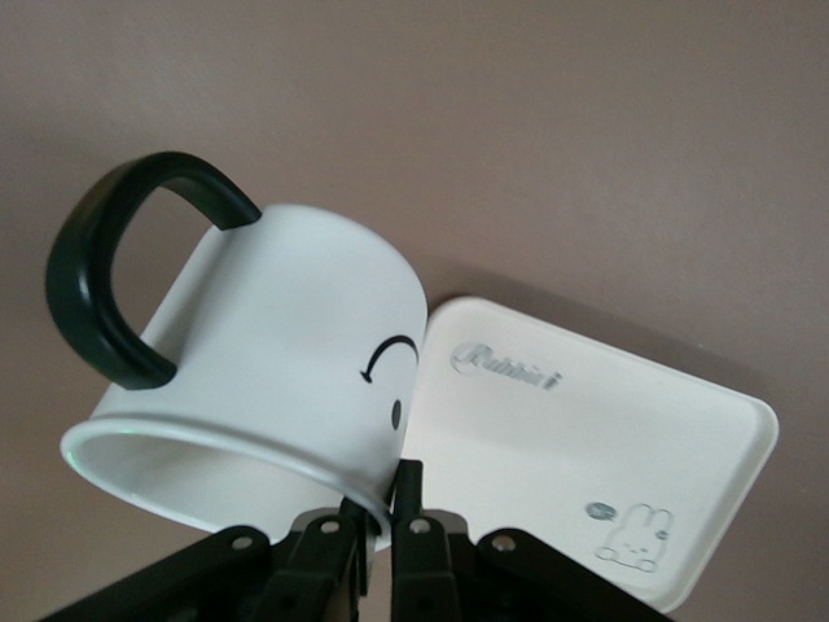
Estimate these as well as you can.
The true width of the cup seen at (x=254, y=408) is 9.5 centimeters.
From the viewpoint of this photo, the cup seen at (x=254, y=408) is 11.5 centimeters away.
